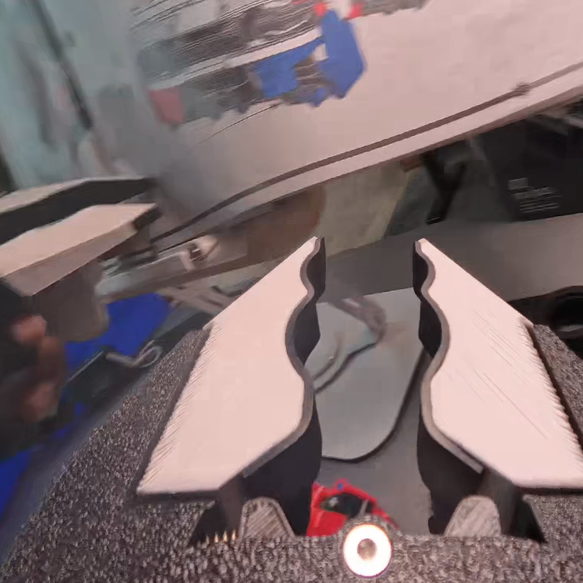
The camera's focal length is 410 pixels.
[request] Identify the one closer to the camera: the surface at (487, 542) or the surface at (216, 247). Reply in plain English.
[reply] Of the two, the surface at (487, 542) and the surface at (216, 247), the one nearest the camera is the surface at (487, 542).
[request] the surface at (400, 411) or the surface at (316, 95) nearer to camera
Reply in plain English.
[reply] Of the two, the surface at (400, 411) and the surface at (316, 95), the one nearest the camera is the surface at (316, 95).
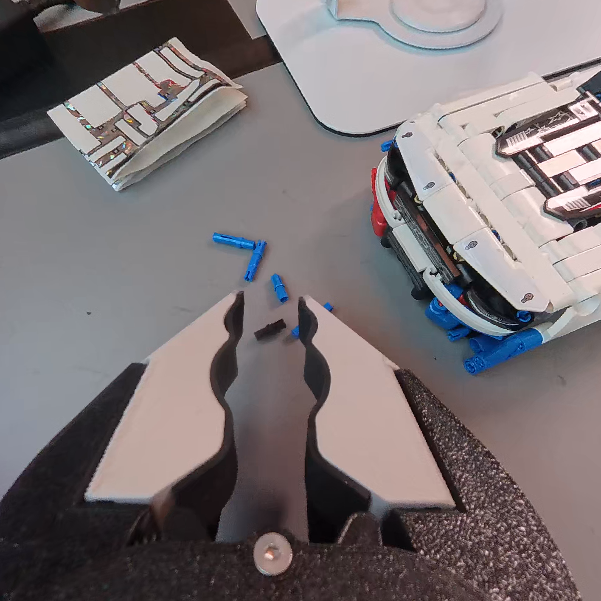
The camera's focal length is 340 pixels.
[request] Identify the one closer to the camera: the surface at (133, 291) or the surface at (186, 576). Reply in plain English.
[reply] Of the two, the surface at (133, 291) and the surface at (186, 576), the one nearest the camera is the surface at (186, 576).
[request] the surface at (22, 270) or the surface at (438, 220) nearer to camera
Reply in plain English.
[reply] Of the two, the surface at (22, 270) and the surface at (438, 220), the one nearest the camera is the surface at (438, 220).
